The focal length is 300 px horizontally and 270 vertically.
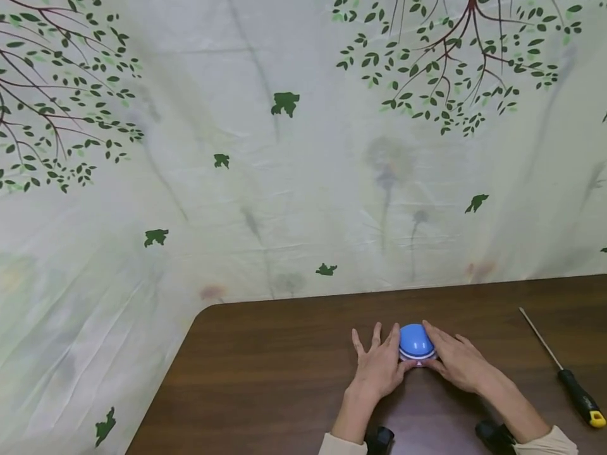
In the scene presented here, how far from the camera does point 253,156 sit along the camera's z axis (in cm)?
51.6

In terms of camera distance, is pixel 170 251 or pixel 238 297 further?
pixel 238 297

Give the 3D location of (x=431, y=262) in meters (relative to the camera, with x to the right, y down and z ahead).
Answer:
(0.279, 0.084, 0.630)

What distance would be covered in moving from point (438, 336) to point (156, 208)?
0.577 m

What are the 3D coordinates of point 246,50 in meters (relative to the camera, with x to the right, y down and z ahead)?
(-0.073, -0.259, 0.414)

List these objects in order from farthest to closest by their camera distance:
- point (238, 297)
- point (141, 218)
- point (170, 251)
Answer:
point (238, 297), point (170, 251), point (141, 218)

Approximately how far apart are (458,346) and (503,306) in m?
0.214

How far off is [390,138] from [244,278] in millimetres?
471

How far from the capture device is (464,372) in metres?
0.425

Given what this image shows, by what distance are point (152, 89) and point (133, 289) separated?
38.9cm

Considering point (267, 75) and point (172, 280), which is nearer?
point (267, 75)

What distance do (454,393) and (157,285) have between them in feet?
2.008

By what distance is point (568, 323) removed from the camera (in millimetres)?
519

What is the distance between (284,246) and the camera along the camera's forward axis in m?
0.642

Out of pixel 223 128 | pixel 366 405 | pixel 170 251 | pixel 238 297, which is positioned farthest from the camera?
pixel 238 297

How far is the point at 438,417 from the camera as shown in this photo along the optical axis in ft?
1.517

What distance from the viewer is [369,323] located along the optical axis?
655 millimetres

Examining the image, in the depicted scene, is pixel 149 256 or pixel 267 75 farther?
pixel 149 256

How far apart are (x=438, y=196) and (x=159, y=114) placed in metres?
0.473

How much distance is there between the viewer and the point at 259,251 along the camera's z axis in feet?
2.141

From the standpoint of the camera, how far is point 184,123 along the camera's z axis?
0.493m

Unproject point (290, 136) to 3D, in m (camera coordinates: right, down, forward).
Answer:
(-0.019, -0.161, 0.489)

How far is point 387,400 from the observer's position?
50.9 cm
